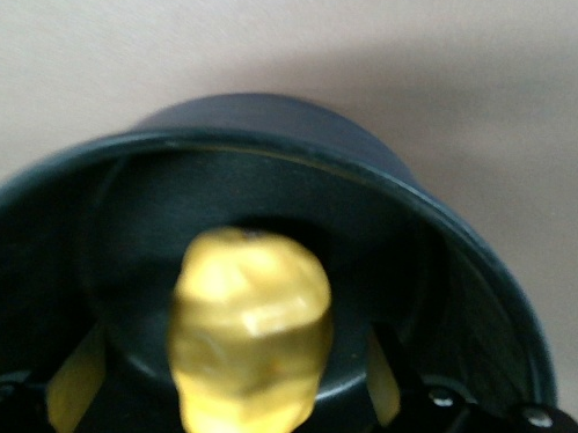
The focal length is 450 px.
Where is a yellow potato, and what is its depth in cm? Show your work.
Location: (249, 330)
Opposite edges: (168, 336), (333, 336)
Size in pixels = 333 − 168 = 165 px
True size ≈ 5.9 cm
Depth = focal length × true size / size in pixels = 450 × 5.9 / 165 = 16.1 cm
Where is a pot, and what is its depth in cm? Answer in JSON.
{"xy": [278, 138], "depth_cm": 10.0}
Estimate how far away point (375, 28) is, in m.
0.164
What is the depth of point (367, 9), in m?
0.162
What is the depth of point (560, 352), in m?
0.200
